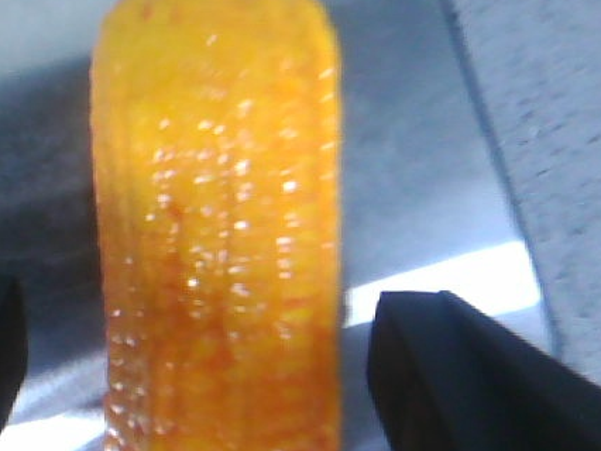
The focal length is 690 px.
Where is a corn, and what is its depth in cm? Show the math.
Position in the image: (215, 71)
Endpoints: (100, 248), (336, 248)
Size in the image = 336 - 100 = 236 px
True size ≈ 4.2 cm
Depth = focal length × true size / size in the image = 690 × 4.2 / 236 = 12.3 cm
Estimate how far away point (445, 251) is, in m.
0.176
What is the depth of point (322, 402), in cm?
11.9
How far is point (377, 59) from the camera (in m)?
0.178
